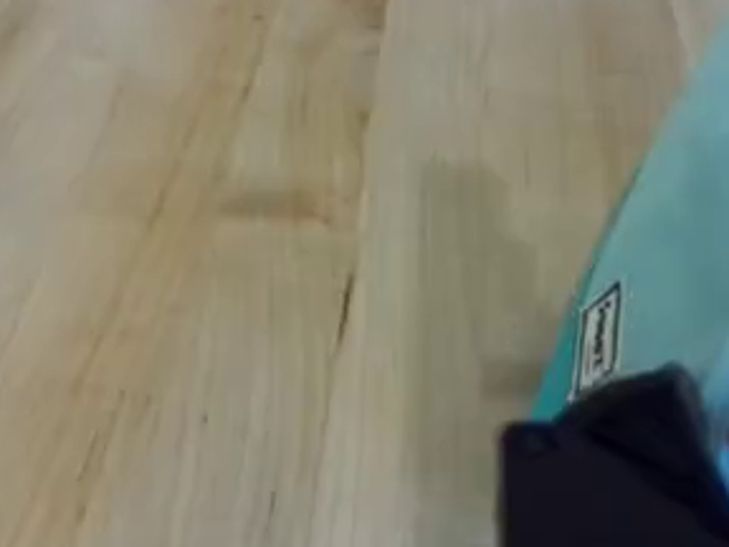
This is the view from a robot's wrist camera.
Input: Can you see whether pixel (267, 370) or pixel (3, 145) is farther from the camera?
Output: I'd go with pixel (3, 145).
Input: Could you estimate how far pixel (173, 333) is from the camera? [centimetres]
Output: It's 28.8 centimeters away.
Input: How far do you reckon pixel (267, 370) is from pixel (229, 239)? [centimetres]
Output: It comes to 5.4 centimeters.
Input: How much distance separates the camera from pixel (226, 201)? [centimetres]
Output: It's about 32.7 centimeters away.
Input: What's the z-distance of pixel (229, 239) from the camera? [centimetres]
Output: It's about 31.5 centimeters away.
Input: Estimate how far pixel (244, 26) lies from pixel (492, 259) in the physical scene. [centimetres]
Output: Roughly 15.2 centimeters in a straight line.
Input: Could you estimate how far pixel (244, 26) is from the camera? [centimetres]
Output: Depth: 39.3 centimeters.
